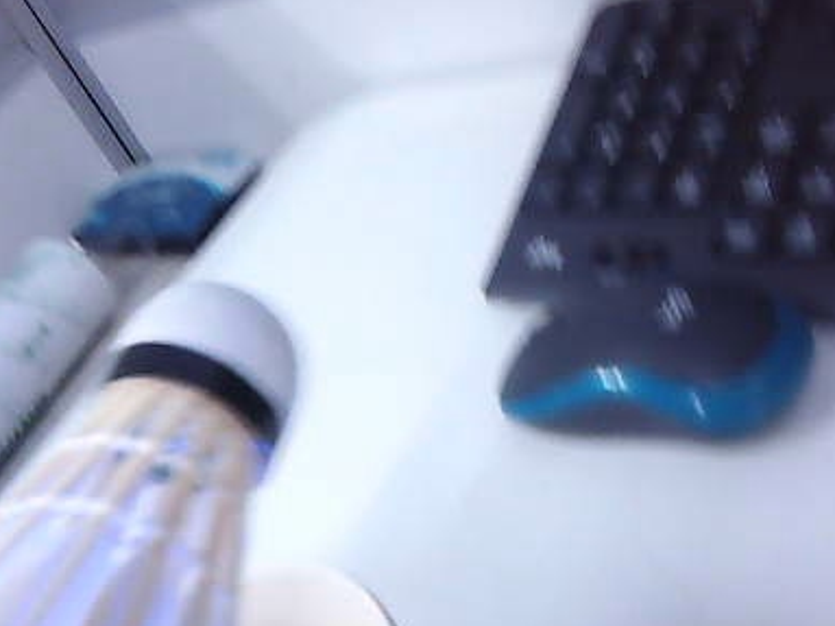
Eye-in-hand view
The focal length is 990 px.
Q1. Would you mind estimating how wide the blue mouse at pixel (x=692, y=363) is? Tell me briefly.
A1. Around 1.7 inches, I'd say.

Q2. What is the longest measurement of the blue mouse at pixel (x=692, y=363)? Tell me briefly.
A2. 3.5 inches.

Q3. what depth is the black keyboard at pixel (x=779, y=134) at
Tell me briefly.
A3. Close to 12.9 inches.

